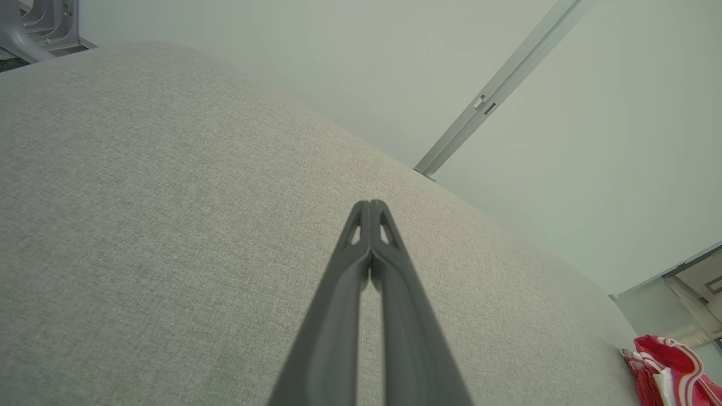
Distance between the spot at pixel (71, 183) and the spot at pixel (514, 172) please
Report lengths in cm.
91.4 cm
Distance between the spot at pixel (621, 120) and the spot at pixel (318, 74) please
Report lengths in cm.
79.2 cm
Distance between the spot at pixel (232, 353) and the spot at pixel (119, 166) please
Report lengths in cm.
16.7 cm
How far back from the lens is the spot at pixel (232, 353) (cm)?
16.7 cm
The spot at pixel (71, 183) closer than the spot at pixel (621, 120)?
yes
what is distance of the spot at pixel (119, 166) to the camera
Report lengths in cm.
20.8 cm
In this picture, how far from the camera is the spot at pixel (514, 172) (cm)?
81.8 cm
